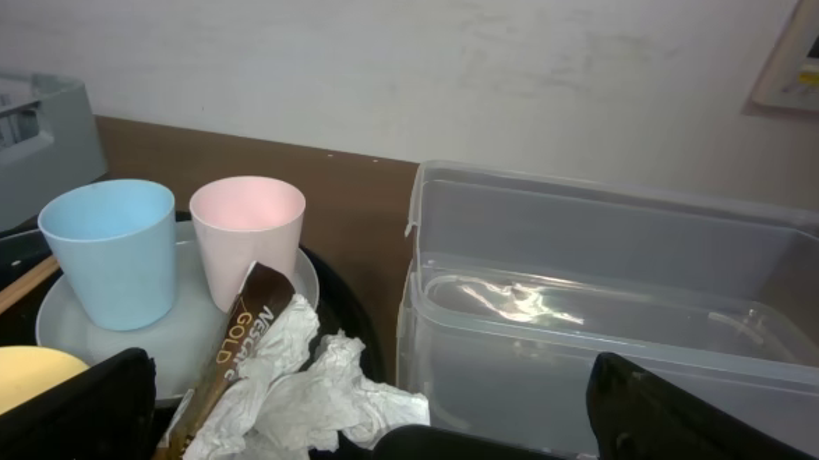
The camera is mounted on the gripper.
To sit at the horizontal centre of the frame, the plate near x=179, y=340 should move right.
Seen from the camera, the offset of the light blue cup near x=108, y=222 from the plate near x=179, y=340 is 0.05 meters left, 0.08 meters up and 0.01 meters forward.
